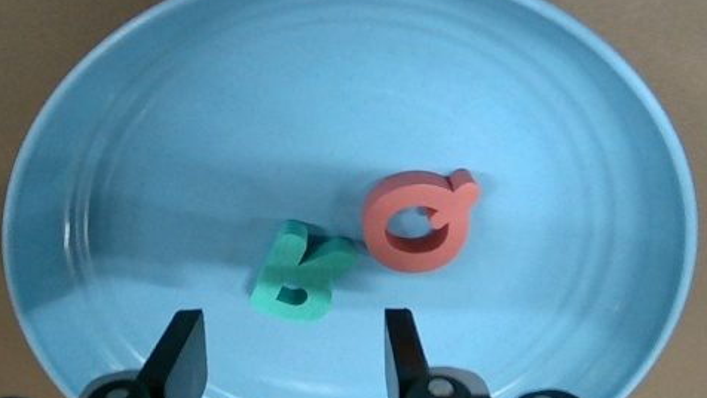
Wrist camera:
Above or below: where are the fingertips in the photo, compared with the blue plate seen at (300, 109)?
below
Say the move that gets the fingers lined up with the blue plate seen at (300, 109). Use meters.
right 0.00 m, up 0.06 m
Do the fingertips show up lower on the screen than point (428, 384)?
no
